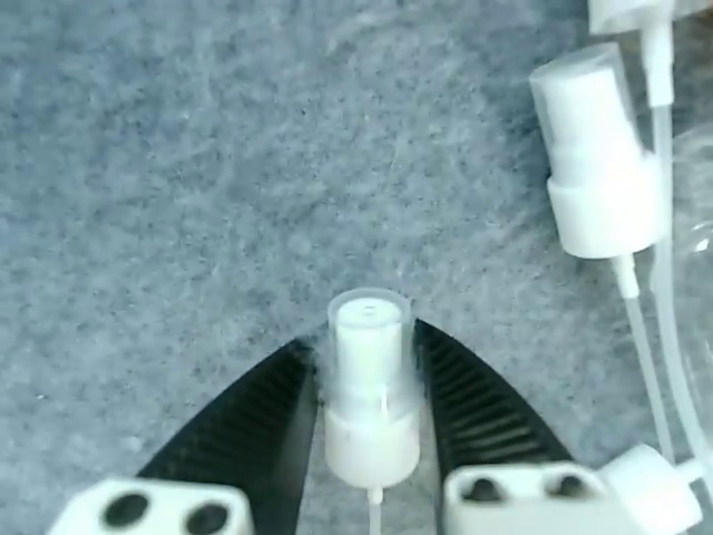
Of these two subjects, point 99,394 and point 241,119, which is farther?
point 99,394

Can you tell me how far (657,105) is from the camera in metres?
0.102

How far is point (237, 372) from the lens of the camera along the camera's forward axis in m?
0.146

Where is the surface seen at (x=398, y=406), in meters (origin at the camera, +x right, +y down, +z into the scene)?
(0.010, 0.032, 0.117)

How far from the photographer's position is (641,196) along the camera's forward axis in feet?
0.344

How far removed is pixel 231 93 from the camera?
120 mm

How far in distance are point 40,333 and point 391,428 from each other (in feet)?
0.340

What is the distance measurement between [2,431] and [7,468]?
0.015m

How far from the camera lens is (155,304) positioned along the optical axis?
5.50 inches

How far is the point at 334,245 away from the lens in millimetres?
132

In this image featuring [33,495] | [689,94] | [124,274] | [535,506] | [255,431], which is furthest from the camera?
[33,495]

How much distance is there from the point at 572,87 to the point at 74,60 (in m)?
0.112

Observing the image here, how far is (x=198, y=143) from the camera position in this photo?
12.4cm

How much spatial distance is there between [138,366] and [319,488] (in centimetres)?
6.7

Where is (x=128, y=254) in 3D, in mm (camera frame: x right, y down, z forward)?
(-61, -3, 135)

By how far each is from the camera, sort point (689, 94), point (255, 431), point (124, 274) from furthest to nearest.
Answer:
point (124, 274), point (689, 94), point (255, 431)

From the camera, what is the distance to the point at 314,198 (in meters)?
0.128

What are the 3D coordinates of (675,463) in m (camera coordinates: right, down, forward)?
(0.094, 0.058, 0.148)

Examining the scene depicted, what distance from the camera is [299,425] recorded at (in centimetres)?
10.5

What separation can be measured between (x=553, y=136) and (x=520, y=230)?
2.8cm

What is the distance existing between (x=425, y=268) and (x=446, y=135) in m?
0.034

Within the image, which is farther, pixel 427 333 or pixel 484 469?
pixel 427 333

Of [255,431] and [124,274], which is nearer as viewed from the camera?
[255,431]
